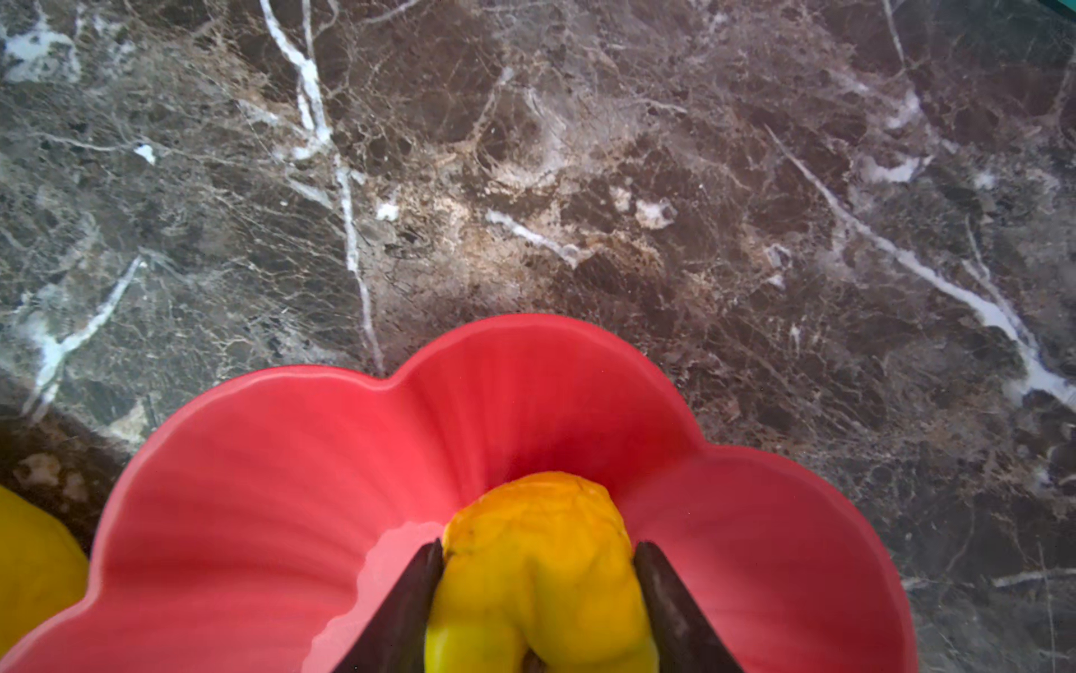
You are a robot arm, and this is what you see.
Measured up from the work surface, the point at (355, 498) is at 0.02 m.
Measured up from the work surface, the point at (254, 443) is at 0.04 m.
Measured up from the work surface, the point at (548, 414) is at 0.03 m.
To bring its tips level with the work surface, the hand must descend 0.05 m.
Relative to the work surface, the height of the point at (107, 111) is 0.00 m.
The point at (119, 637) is 0.04 m above the work surface.
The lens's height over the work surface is 0.15 m.
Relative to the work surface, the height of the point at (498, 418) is 0.03 m.
